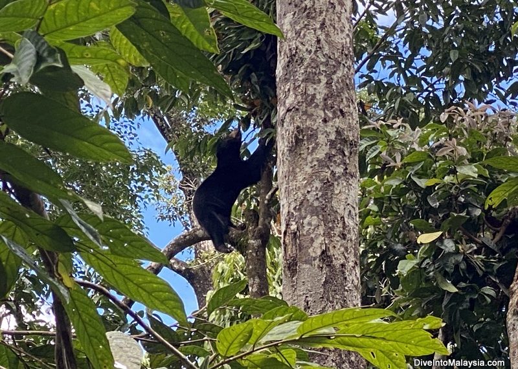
Query: What size is the broad leaf at (x=136, y=283) along its longest edge?
Result: I make the broad leaf at (x=136, y=283) about 0.22 m.
Query: Quick one: depth of the broad leaf at (x=136, y=283)?
Result: Maybe 1.79 m.
